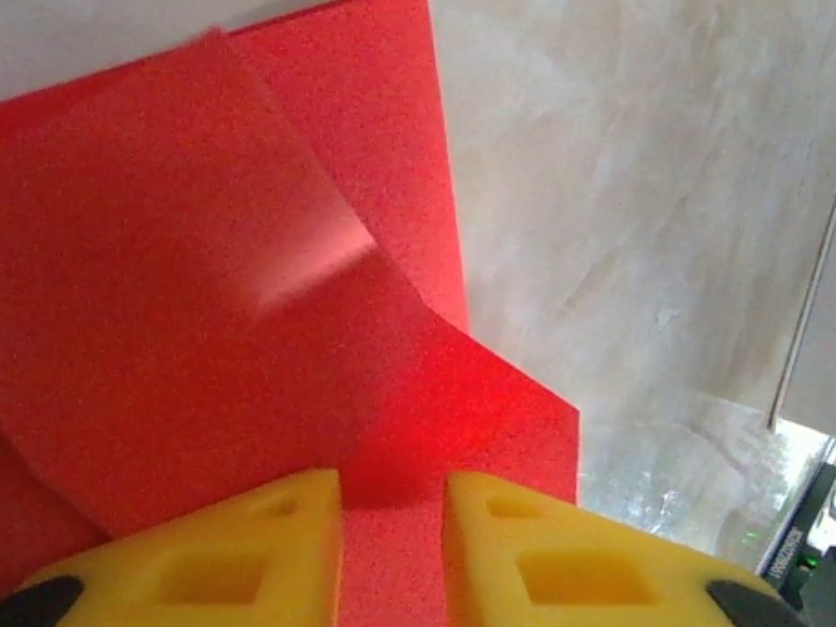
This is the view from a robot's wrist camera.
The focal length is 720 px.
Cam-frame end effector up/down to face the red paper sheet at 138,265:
Up
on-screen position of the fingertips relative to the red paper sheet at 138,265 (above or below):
Below
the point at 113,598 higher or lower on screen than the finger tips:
Lower
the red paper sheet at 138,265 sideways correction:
2.4 centimetres left
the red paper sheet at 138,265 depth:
6.6 centimetres
